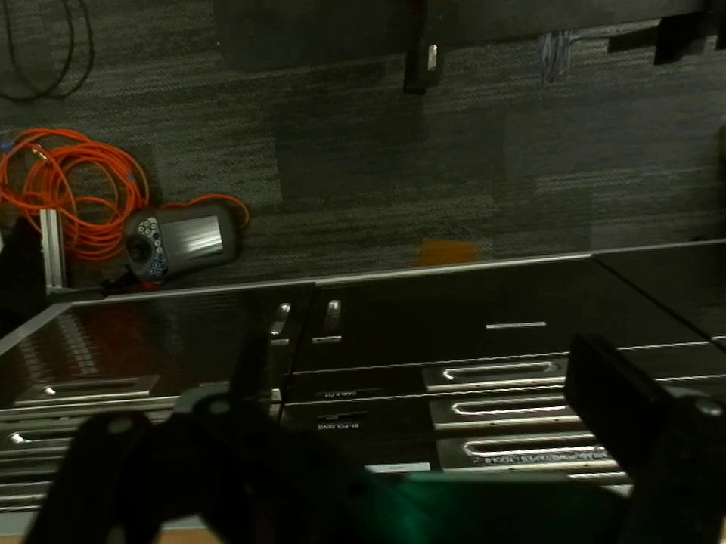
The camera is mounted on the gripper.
i need the depth for the point at x=141, y=131
[metres] Roughly is fine. Leave out the unit.

1.3

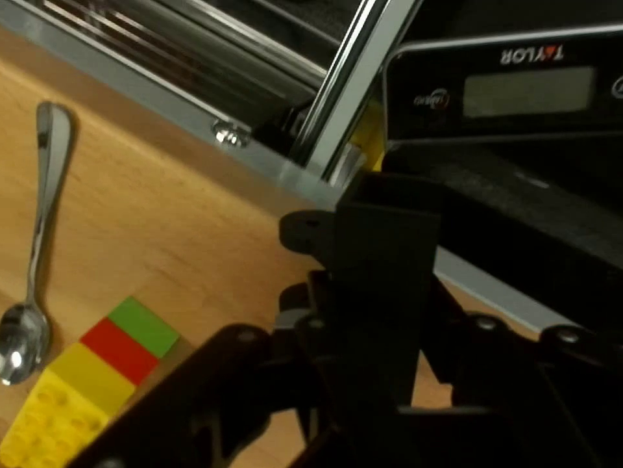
i need the depth for the point at x=13, y=77
[metres] Roughly is fine. Leave out the unit.

0.2

